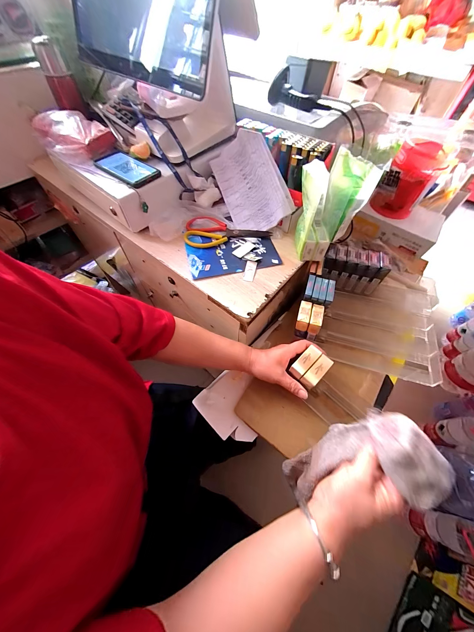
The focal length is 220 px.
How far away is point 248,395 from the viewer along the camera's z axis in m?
0.46

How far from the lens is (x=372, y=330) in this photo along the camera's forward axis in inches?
20.08

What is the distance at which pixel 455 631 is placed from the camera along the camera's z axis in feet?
1.88

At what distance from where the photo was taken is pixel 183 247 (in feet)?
1.67

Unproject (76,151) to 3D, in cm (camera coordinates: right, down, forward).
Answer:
(-36.3, -37.2, 50.8)

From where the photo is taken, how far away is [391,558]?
2.679 feet

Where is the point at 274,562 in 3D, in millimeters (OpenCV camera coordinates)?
(40, 262, 238)

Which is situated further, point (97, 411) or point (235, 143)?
point (235, 143)

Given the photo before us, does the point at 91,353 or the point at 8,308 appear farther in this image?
the point at 91,353

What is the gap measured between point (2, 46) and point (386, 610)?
199.4 cm

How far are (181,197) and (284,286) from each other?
0.34 meters

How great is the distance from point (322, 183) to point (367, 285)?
0.26 m

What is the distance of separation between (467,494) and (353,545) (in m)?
0.49

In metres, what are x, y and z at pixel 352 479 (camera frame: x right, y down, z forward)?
(0.132, 0.188, 0.257)

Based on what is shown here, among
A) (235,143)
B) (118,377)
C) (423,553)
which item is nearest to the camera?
(118,377)

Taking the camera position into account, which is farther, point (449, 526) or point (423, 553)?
point (423, 553)

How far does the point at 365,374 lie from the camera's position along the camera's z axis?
459 millimetres

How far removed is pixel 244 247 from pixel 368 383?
1.276 feet

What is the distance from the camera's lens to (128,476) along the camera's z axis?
0.28m

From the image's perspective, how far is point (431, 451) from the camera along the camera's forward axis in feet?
0.85

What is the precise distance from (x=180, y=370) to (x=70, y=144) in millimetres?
613

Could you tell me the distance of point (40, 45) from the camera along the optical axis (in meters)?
0.50

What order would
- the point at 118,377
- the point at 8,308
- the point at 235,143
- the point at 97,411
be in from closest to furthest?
1. the point at 8,308
2. the point at 97,411
3. the point at 118,377
4. the point at 235,143
